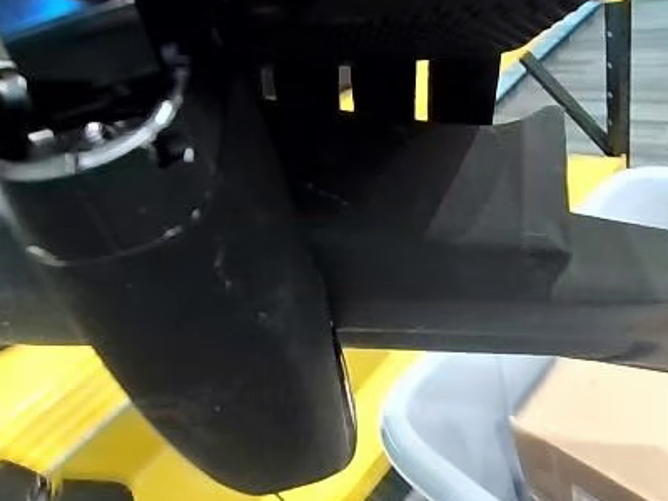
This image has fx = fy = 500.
**Identify whichever of the spot at (221, 413) and the spot at (176, 137) lies farther from the camera. Answer in a sentence.**
Of the spot at (221, 413) and the spot at (176, 137), the camera is farther from the spot at (221, 413).

**depth of the spot at (289, 428)
Answer in cm. Answer in a sentence.**
Along the camera's viewing axis, the spot at (289, 428) is 7.8 cm out.

**Measure the straight-line distance from the spot at (176, 137) to the spot at (132, 366). Answer in cm. Answer in a sentence.**
The distance separating the spot at (176, 137) and the spot at (132, 366) is roughly 3.2 cm.

